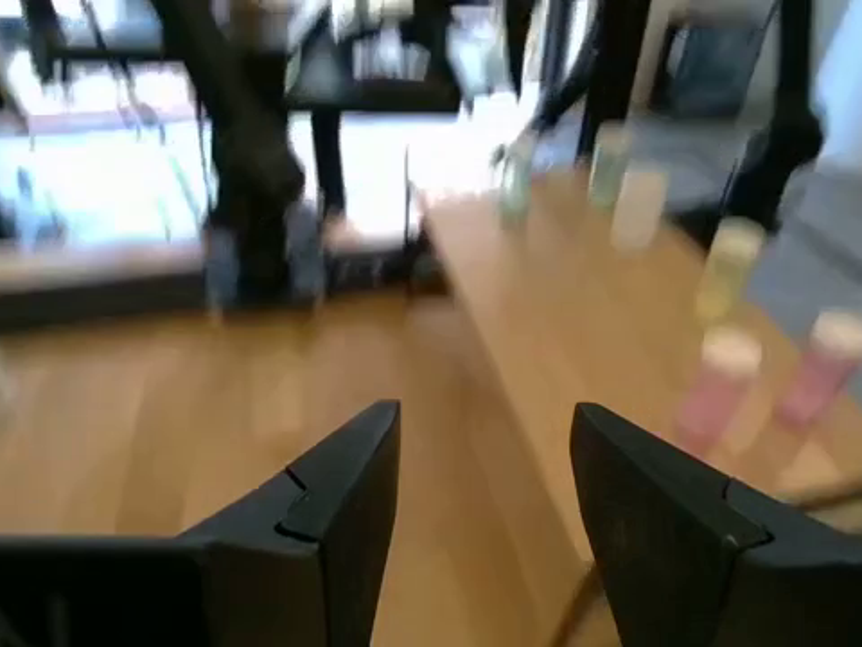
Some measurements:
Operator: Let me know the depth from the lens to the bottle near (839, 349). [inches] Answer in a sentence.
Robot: Along the camera's viewing axis, the bottle near (839, 349) is 11.1 inches out.
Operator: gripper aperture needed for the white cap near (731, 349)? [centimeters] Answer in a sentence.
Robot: The width of the white cap near (731, 349) is 2.8 centimeters.
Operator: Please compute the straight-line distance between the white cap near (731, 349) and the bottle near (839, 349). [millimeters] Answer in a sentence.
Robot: As the crow flies, the white cap near (731, 349) to the bottle near (839, 349) is 56 millimeters.
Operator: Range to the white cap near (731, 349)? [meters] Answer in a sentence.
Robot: The z-distance from the camera to the white cap near (731, 349) is 0.278 meters.
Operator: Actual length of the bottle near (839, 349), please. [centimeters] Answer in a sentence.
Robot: The overall length of the bottle near (839, 349) works out to 6.5 centimeters.
